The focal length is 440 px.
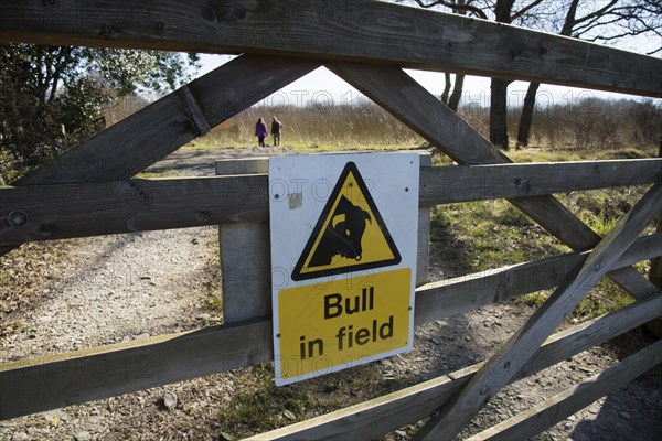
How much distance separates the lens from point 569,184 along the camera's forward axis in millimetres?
2119

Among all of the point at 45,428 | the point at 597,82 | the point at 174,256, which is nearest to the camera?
the point at 597,82

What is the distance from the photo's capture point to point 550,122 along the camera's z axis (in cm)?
1798

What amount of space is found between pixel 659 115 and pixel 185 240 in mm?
18434

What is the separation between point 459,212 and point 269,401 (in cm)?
510

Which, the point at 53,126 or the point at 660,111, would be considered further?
the point at 660,111

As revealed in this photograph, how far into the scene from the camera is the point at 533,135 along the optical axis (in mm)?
18484

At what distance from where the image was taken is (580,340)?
2.44 meters

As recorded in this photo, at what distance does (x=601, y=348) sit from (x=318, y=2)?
383 cm

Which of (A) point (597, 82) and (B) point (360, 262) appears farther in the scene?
(A) point (597, 82)

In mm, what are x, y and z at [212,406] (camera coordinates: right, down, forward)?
(-770, 1208, 2840)

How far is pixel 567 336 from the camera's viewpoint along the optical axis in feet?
7.77

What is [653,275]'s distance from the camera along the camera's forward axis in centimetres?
334

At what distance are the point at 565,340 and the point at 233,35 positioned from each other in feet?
7.32

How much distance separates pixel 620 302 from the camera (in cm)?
425

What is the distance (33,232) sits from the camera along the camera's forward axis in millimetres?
1145

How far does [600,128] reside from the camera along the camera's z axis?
1606cm

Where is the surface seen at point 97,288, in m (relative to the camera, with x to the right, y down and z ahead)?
(-2.51, 0.73, 4.71)

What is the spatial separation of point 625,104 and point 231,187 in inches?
950

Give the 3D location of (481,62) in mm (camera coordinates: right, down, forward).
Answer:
(594, -625, 1726)

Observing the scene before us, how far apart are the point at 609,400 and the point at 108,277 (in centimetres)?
498

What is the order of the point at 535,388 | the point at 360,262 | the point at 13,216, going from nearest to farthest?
the point at 13,216 → the point at 360,262 → the point at 535,388

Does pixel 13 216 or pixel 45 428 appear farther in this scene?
pixel 45 428
